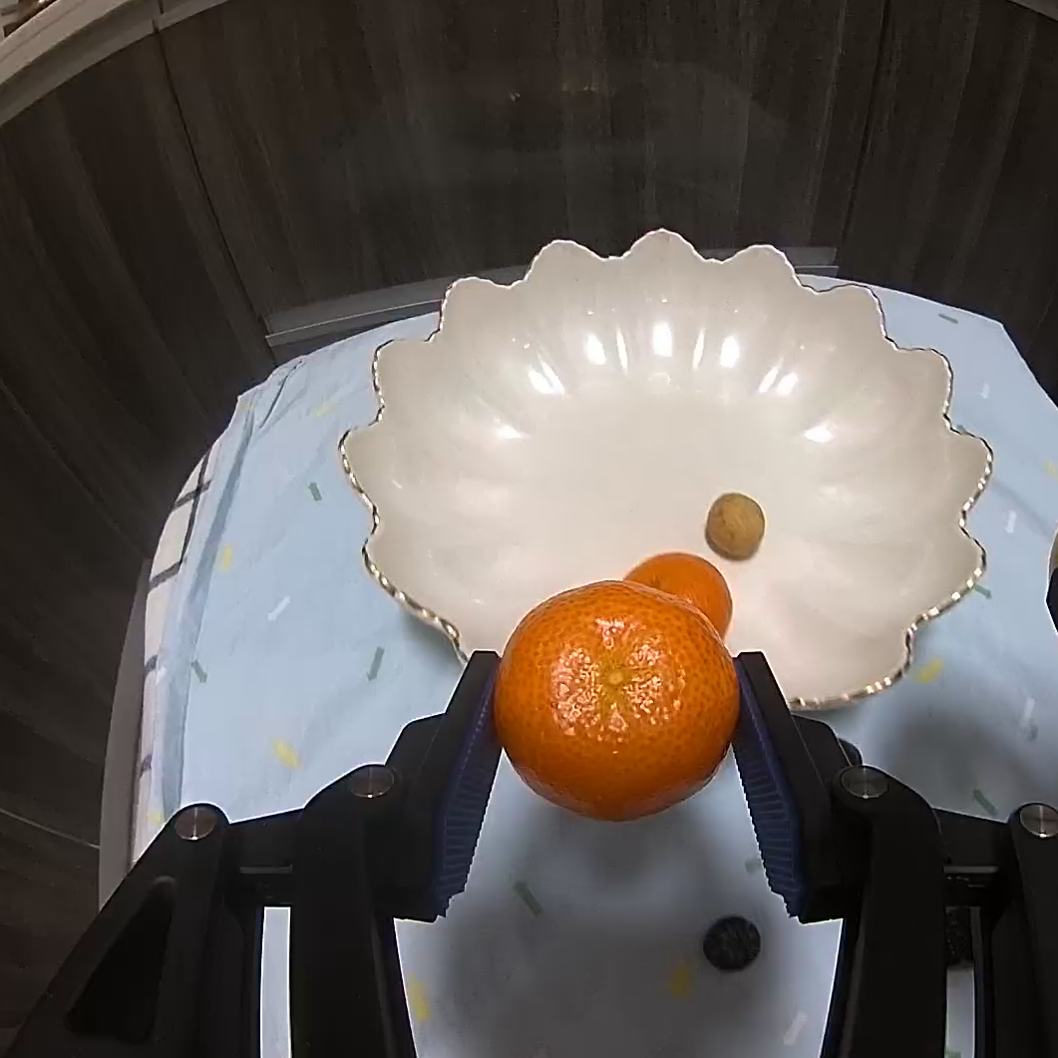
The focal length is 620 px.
**If a second camera were placed far out along the first camera's view direction, facing back at it, which object would it see as more distant, the small tan fruit at (x=736, y=524) or the mandarin at (x=614, y=681)?**
the mandarin

**With x growing to the right, is centre_x minus the small tan fruit at (x=736, y=524)'s x less than zero?**
yes

